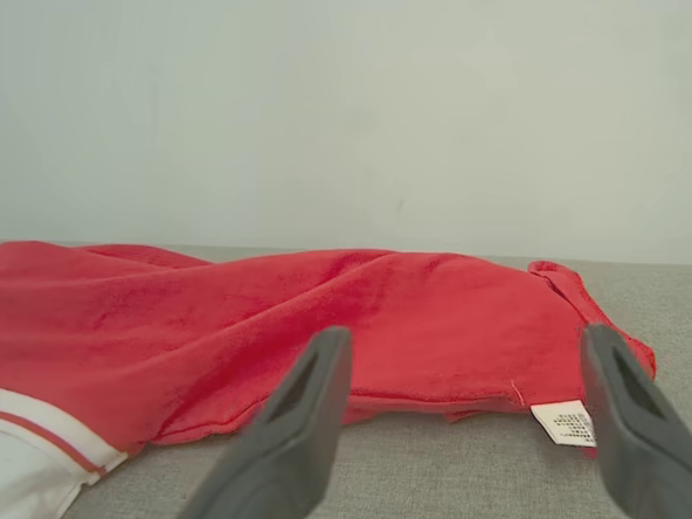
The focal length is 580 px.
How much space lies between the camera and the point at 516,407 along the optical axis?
0.866ft

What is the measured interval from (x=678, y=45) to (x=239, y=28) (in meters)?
0.461

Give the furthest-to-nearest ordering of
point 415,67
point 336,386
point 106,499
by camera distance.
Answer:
point 415,67 → point 106,499 → point 336,386

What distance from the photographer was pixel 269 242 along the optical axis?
2.490 feet

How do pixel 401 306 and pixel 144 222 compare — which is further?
pixel 144 222

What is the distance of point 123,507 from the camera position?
10.53 inches

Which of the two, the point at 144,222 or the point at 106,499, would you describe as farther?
the point at 144,222

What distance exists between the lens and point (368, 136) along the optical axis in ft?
2.221

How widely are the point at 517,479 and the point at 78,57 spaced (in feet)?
2.298

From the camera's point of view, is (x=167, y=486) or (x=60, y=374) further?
(x=60, y=374)

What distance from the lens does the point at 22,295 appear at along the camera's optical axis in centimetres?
34.9

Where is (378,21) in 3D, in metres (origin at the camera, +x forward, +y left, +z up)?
(0.633, -0.037, 0.246)

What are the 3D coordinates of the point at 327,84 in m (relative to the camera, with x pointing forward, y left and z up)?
(0.671, 0.015, 0.189)

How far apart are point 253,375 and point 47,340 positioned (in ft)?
0.360

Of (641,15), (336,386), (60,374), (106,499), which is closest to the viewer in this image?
(336,386)

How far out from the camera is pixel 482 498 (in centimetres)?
23.9

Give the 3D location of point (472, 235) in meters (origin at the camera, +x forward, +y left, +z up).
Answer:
(0.678, -0.150, 0.030)

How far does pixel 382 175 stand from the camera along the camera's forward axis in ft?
2.255

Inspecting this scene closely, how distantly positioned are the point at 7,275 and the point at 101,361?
88 mm

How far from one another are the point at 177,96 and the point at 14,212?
290 millimetres

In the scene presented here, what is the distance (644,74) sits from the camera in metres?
0.564

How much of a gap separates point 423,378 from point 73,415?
15.7 cm

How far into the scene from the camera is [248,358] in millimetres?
303
